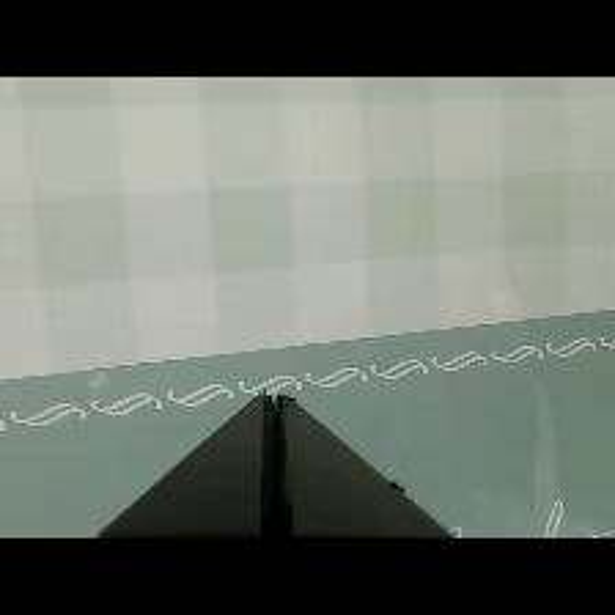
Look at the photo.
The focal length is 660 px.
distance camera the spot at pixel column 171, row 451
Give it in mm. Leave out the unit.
314
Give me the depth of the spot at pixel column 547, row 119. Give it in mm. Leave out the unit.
337
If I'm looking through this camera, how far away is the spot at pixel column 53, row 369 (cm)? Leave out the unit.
29.3
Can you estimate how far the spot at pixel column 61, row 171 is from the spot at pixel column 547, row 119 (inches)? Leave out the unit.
9.4
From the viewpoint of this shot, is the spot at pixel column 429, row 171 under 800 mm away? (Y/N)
Y
